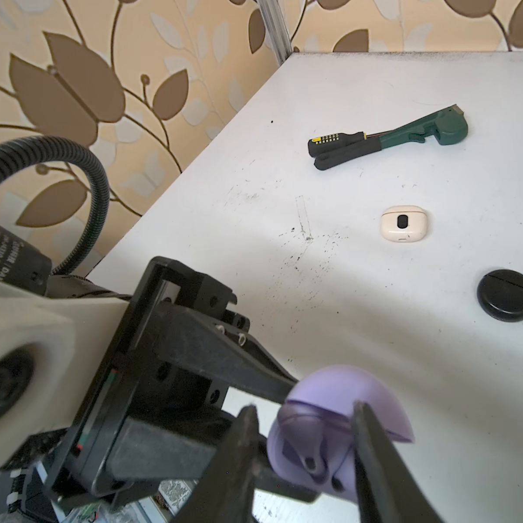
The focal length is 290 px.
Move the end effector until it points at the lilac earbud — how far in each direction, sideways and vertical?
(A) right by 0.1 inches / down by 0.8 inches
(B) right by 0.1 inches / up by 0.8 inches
(A) right by 0.1 inches / down by 0.8 inches
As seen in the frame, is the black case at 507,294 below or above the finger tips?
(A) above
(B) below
(A) above
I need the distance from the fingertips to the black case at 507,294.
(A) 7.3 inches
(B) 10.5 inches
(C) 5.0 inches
(B) 10.5 inches
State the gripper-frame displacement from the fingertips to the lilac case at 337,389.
Right by 0.5 inches / up by 0.1 inches / forward by 0.4 inches.
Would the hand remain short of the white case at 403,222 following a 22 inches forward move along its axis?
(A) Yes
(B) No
(B) No
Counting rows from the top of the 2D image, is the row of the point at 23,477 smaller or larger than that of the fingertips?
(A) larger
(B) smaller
(A) larger
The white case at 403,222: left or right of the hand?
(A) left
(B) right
(B) right
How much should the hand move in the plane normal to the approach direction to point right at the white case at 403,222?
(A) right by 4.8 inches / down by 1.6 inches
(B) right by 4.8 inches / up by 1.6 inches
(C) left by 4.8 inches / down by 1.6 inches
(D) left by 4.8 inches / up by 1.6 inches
(A) right by 4.8 inches / down by 1.6 inches
